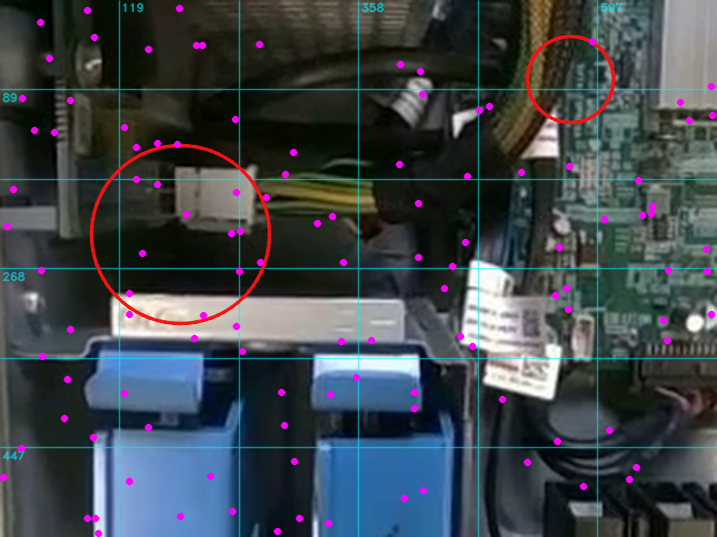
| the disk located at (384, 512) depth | 0.157 metres |
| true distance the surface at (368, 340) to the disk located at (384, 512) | 0.027 metres |
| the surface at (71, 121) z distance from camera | 0.168 metres |
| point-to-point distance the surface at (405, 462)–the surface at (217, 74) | 0.111 metres |
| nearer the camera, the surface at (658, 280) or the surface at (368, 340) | the surface at (368, 340) |
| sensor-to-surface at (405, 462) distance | 0.156 metres |
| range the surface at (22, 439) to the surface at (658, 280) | 0.197 metres |
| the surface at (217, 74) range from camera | 0.232 metres |
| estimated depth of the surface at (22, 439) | 0.150 metres |
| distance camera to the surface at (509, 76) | 0.218 metres |
